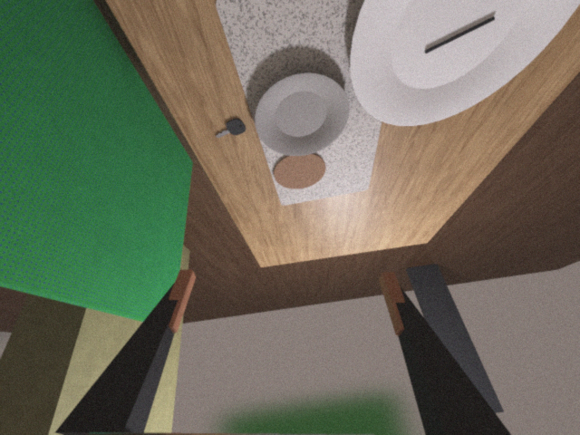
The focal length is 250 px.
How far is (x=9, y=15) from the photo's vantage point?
0.47 metres

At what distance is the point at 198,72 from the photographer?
319 mm

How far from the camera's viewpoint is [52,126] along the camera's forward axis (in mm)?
520

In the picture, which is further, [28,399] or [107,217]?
[28,399]

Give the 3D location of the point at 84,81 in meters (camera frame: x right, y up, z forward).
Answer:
(-0.522, 0.347, 0.629)

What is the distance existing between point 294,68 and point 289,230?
449 millimetres

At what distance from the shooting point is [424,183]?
0.59 m

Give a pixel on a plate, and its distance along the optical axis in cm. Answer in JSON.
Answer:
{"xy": [302, 114], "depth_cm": 38.3}

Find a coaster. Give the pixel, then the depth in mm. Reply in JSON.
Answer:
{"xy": [299, 170], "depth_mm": 491}

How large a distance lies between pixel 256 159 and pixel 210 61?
0.18 meters

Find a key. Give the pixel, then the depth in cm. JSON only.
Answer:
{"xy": [233, 128], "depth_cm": 39.2}

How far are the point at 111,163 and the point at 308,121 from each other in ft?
1.95

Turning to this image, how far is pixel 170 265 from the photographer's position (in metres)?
0.91

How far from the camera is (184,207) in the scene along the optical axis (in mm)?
1090

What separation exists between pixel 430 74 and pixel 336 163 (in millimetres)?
200

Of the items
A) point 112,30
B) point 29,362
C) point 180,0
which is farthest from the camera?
point 29,362

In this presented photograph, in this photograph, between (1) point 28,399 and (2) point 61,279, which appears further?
(1) point 28,399

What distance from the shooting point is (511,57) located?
337mm

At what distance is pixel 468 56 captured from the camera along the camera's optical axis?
33.7 centimetres

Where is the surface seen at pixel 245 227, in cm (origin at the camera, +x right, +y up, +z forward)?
(-12.0, -2.5, 66.2)
